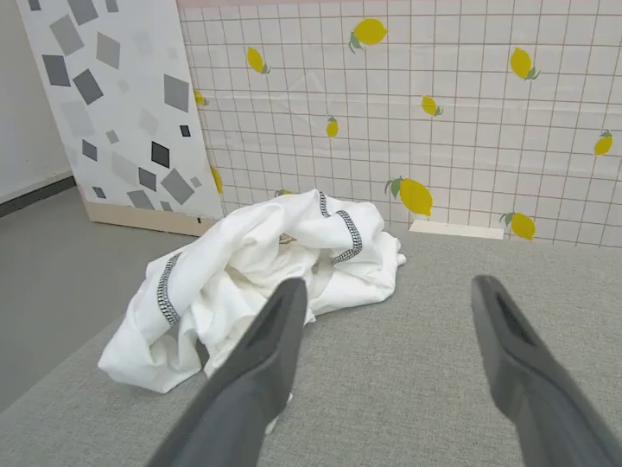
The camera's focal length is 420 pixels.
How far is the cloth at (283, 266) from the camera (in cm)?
32.7
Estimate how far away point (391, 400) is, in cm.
28.8
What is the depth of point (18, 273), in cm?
120.9
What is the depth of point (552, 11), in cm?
76.7
